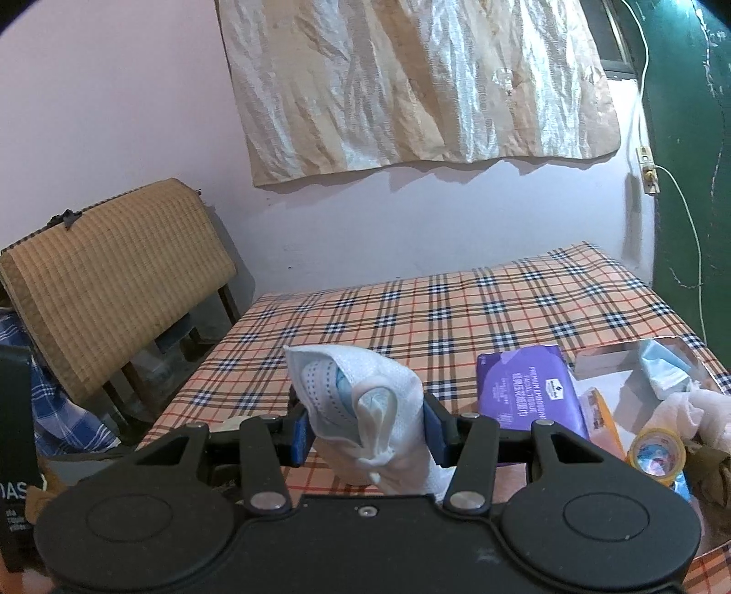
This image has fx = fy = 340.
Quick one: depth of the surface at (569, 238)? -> about 40.5 inches
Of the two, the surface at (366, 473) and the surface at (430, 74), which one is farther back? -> the surface at (430, 74)
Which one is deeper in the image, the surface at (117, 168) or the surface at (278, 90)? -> the surface at (117, 168)
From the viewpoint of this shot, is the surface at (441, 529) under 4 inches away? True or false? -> true
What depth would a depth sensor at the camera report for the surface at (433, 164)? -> about 40.2 inches
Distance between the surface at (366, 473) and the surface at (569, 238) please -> about 47.5 inches
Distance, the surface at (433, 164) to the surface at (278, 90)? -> about 22.8 inches
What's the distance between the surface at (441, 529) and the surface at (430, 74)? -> about 44.3 inches
